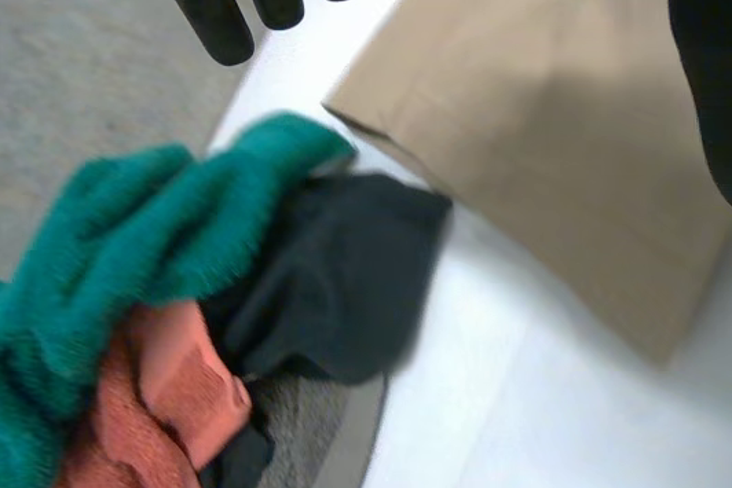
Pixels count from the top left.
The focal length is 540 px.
How much is the width of the dark cloth at [341, 285]? Round it.
Answer:
For the dark cloth at [341, 285], the width is 3 in.
